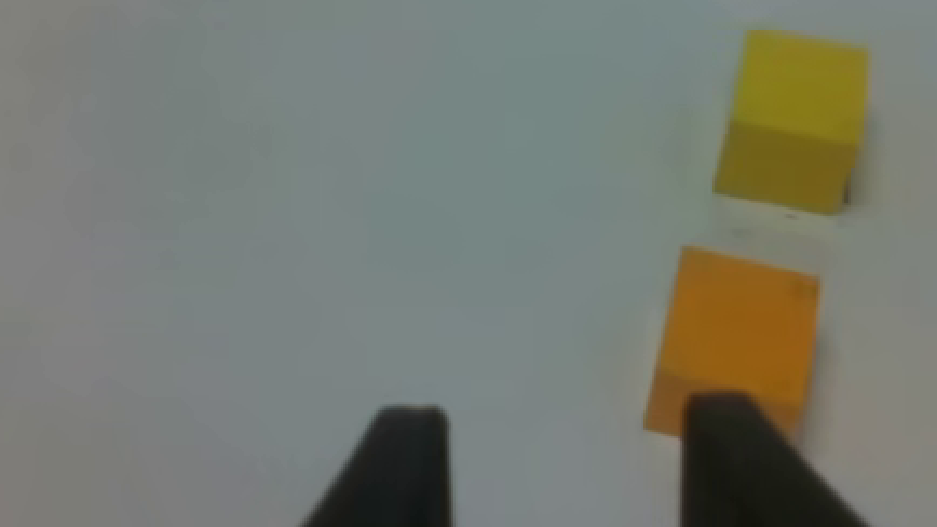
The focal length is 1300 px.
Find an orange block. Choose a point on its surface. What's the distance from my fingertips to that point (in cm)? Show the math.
Where the fingertips would meet: pixel (550, 476), depth ≈ 12.0 cm
Orange block: pixel (743, 316), depth ≈ 36.3 cm
Forward = object depth - fingertip depth = 36.3 - 12.0 = 24.3 cm
Right of the fingertips ≈ 6.3 cm
Down from the fingertips ≈ 1.8 cm
Distance = √(forward² + right² + down²) = √(24.3² + 6.3² + 1.8²) = 25.2 cm
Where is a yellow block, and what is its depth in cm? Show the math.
Location: (795, 132)
Edges: (779, 203), (811, 37)
Apparent span = √((811 - 779)² + (203 - 37)²) = 169 px
Physical span ≈ 5.5 cm
Depth = focal length × physical span / apparent span = 1300 × 5.5 / 169 = 42.3 cm
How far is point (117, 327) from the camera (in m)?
0.40
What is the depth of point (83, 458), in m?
0.37
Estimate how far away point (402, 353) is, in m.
0.40
